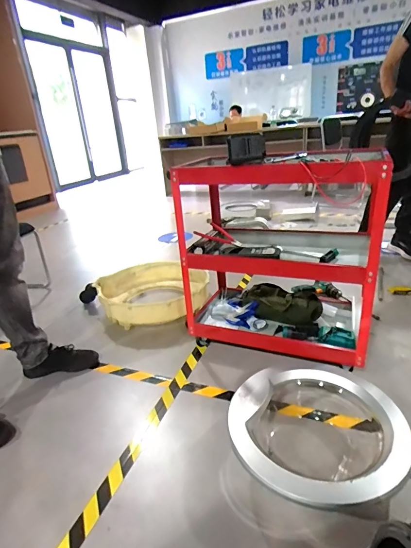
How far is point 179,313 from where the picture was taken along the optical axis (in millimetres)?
1524

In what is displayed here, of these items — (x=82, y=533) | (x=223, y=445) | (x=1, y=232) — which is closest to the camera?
(x=82, y=533)

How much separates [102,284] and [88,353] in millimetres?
504

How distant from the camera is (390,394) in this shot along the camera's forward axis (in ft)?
3.632

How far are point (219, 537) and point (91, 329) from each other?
1.061 m

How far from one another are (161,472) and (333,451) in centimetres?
47.1

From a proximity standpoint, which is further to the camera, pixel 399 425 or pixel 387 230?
pixel 387 230

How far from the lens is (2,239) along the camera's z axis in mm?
1148

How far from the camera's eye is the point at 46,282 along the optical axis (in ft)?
7.220

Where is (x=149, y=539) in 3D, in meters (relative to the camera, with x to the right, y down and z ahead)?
(-0.124, 0.594, 0.775)

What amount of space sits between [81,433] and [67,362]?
14.30 inches

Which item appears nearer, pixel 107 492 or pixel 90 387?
pixel 107 492

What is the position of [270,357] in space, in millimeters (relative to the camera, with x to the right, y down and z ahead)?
(241, 307, 1275)

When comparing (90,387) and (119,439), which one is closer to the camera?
(119,439)

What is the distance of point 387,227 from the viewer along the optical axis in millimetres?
2146

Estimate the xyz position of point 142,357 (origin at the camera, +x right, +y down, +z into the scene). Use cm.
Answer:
(-25.3, 33.4, 138.1)

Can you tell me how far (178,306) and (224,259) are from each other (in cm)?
36.1

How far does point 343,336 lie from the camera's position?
1.188 metres

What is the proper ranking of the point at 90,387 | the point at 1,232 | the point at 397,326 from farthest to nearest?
the point at 397,326, the point at 90,387, the point at 1,232

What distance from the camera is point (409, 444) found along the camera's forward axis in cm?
79.3

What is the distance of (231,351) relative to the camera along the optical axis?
1.340 m

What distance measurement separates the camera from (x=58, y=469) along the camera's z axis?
3.057 ft

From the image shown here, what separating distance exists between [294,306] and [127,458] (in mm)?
779
